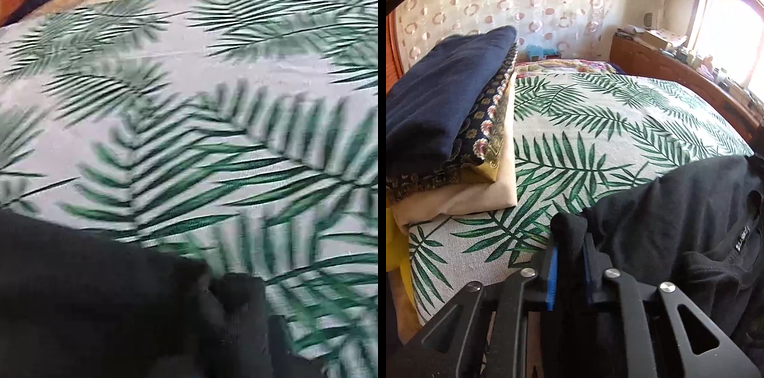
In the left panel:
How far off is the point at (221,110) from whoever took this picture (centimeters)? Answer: 22.0
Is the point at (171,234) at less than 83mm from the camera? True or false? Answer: False.
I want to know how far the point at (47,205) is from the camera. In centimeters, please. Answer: 19.7
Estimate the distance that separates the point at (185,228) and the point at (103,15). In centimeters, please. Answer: 30.2
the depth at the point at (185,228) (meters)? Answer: 0.166
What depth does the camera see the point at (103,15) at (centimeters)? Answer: 38.2
